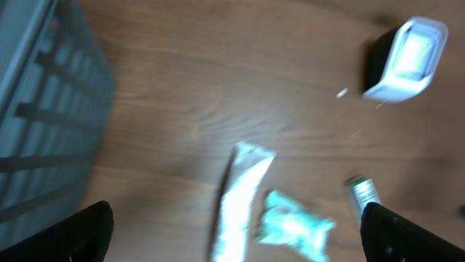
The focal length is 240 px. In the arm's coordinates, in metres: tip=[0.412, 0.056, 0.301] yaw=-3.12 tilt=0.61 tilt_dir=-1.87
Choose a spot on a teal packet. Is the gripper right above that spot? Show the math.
Teal packet: at (293, 228)
Where the gripper would land: (192, 172)
Error right in the picture ≈ 0.156 m
Error up in the picture ≈ -0.086 m
Picture right, in the arm's axes = (cos(yaw), sin(yaw)) = (cos(-3.12), sin(-3.12)) = (-1.000, -0.022)
Picture up, in the arm's axes = (-sin(yaw), cos(yaw)) = (0.022, -1.000)
Move = error right × picture right + error up × picture up = 0.156 × (-1.000, -0.022) + (-0.086) × (0.022, -1.000) = (-0.158, 0.083) m
New position = tip + move = (0.412, 0.056) + (-0.158, 0.083) = (0.254, 0.139) m
Length of the move = √((-0.158)² + 0.083²) = 0.178 m
Lined up (within 0.02 m)? 0.178 ≥ 0.02, so no
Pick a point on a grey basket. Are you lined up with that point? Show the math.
Grey basket: at (57, 78)
Where the gripper would land: (192, 172)
Error right in the picture ≈ -0.119 m
Error up in the picture ≈ 0.084 m
Picture right, in the arm's axes = (cos(yaw), sin(yaw)) = (cos(-3.12), sin(-3.12)) = (-1.000, -0.022)
Picture up, in the arm's axes = (-sin(yaw), cos(yaw)) = (0.022, -1.000)
Move = error right × picture right + error up × picture up = -0.119 × (-1.000, -0.022) + 0.084 × (0.022, -1.000) = (0.121, -0.081) m
New position = tip + move = (0.412, 0.056) + (0.121, -0.081) = (0.533, -0.025) m
Length of the move = √(0.121² + (-0.081)²) = 0.146 m
Lined up (within 0.02 m)? 0.146 ≥ 0.02, so no
